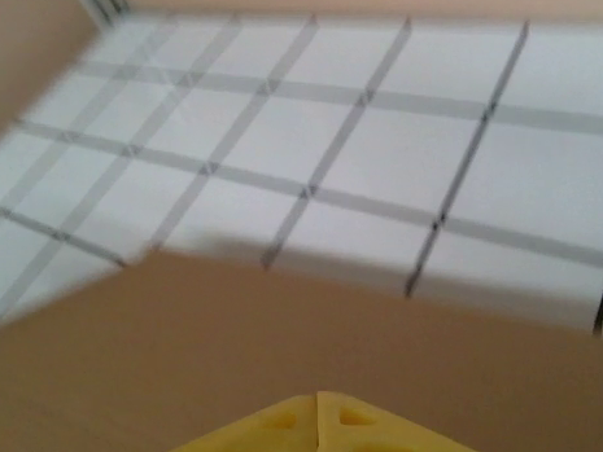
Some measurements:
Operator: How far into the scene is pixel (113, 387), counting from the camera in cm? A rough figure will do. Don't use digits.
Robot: Twenty-one centimetres
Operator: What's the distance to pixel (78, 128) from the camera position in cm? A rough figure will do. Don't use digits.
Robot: Fifty-three centimetres
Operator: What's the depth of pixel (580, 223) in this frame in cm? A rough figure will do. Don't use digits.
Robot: Twenty-nine centimetres
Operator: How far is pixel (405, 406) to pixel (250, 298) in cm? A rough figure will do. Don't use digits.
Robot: Ten centimetres
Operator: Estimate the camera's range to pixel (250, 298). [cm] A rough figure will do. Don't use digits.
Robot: Twenty-six centimetres
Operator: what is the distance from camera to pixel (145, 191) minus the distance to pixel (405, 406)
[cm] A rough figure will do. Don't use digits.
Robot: Twenty-four centimetres
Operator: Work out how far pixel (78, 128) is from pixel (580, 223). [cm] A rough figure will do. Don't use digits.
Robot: Forty-seven centimetres
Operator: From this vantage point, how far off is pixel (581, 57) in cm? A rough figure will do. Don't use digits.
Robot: Thirty-six centimetres
